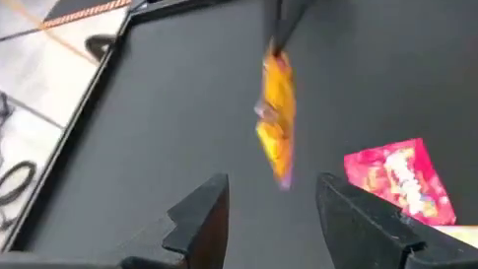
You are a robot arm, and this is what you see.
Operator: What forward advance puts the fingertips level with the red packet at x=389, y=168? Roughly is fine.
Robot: 0.17 meters.
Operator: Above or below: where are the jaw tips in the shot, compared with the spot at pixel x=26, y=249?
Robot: Above.
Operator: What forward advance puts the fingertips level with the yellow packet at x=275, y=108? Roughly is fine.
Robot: 0.07 meters.
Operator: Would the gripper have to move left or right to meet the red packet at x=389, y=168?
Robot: Right.
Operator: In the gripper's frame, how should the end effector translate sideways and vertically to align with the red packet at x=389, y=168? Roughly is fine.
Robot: Right by 0.12 meters and down by 0.07 meters.
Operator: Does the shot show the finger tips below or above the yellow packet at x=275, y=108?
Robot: Below.
